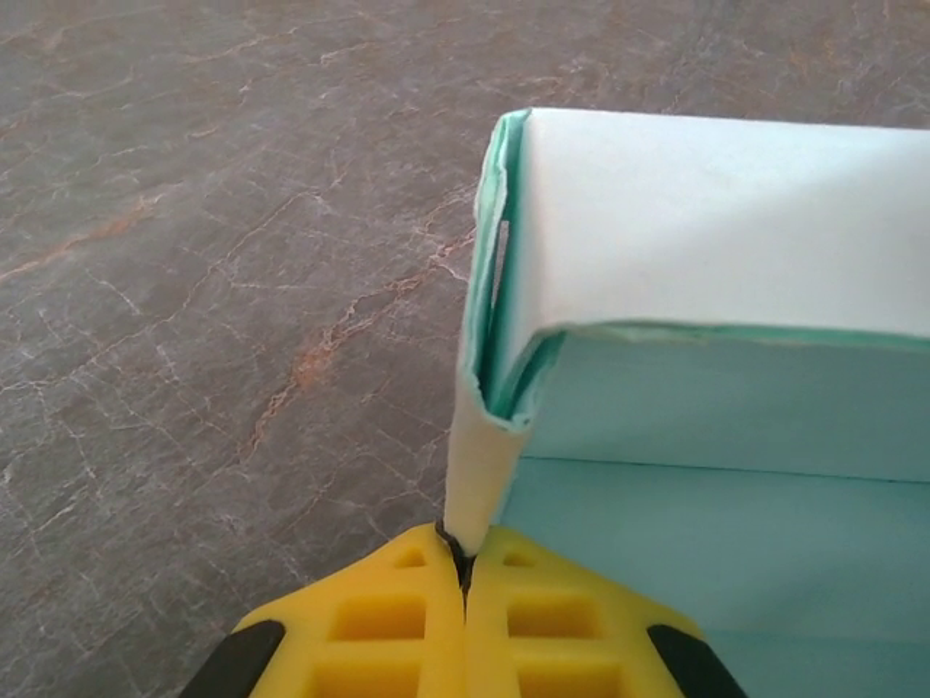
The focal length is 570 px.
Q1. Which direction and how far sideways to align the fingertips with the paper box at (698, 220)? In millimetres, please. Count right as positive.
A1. 27

